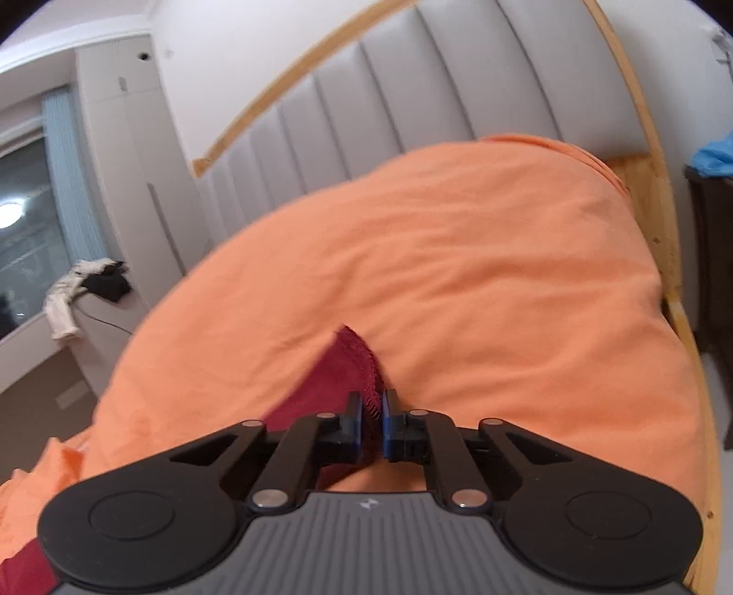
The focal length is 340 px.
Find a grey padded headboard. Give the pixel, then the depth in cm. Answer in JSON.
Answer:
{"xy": [412, 115], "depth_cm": 60.4}

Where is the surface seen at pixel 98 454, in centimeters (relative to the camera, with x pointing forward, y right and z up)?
(25.1, -28.6, -14.0)

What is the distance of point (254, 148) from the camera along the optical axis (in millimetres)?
919

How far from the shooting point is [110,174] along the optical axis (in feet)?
4.240

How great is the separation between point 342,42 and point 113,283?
4.808 feet

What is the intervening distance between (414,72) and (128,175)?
5.434 feet

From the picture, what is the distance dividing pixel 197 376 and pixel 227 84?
155.0 centimetres

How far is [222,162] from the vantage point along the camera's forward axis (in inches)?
41.07

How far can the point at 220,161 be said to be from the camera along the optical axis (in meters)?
1.053

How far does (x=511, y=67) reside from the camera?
1.464 feet

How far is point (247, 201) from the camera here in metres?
1.044

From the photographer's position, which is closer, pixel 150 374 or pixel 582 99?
pixel 150 374

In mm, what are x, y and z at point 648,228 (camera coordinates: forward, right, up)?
(446, 503, 170)

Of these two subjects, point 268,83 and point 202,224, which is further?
point 202,224

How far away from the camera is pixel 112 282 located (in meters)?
1.310

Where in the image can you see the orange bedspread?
[458, 275]

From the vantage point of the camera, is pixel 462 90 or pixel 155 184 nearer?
pixel 462 90

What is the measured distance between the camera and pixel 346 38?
1.994 feet

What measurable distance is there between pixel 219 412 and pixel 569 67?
70.1 cm
